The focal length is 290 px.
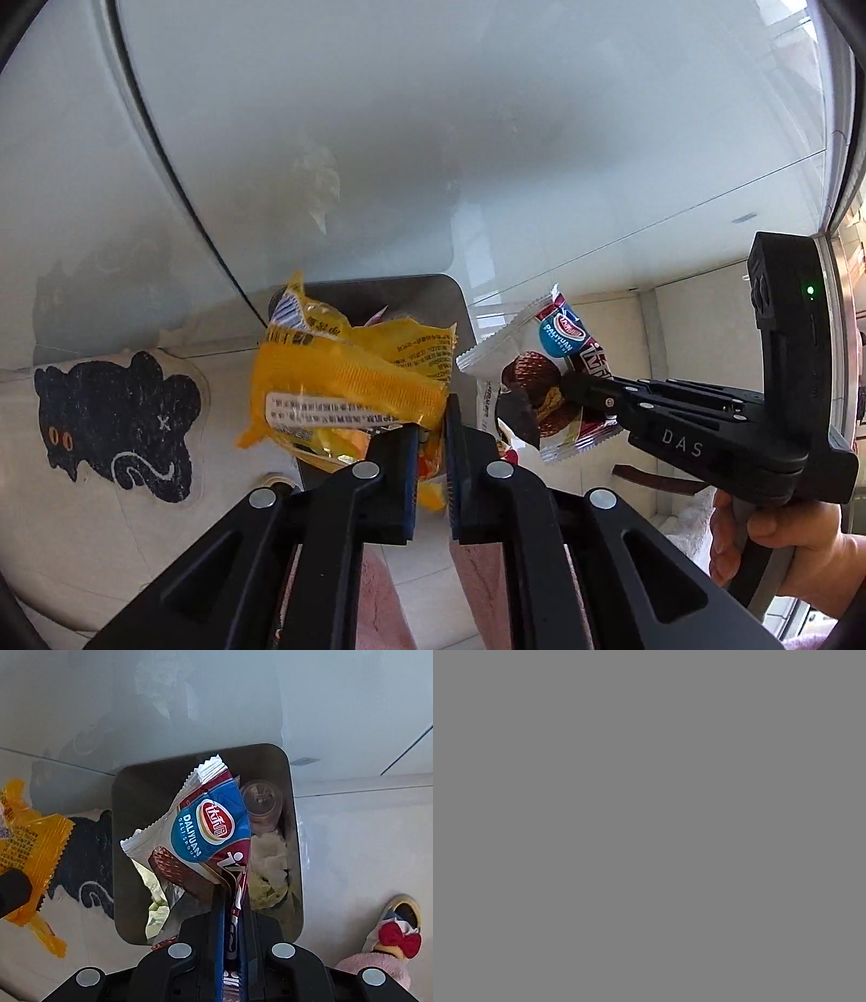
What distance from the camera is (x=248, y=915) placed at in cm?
9.7

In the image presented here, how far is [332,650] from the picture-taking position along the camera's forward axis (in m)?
0.123

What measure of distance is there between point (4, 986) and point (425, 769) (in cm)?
193.3

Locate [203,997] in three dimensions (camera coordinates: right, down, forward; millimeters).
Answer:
(-3, 43, 64)

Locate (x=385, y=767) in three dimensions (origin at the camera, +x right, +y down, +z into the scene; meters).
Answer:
(0.284, -0.099, 0.429)

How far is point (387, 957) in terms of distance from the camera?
1.441 feet

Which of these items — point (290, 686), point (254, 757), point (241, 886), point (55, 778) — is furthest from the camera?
point (55, 778)

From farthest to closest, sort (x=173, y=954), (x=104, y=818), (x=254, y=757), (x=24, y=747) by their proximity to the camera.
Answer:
(x=104, y=818), (x=254, y=757), (x=24, y=747), (x=173, y=954)

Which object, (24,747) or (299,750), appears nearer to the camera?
(24,747)

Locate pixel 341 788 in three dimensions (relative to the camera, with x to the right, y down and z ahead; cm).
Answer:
(26.8, -8.0, 58.8)

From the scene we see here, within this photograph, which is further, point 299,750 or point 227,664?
point 299,750

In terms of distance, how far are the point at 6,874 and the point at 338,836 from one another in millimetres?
599

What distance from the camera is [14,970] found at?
1.027 meters

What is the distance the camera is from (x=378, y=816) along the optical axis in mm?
562

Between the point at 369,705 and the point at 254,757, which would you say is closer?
the point at 369,705

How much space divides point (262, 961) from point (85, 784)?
40.4 centimetres

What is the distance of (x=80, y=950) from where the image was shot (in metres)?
0.834

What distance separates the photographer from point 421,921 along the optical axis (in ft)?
1.658

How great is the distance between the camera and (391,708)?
0.630 feet

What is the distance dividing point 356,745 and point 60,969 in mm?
1143

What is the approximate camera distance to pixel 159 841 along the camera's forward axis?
5.17 inches

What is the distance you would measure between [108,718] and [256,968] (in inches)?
7.42

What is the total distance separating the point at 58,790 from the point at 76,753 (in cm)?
22.2
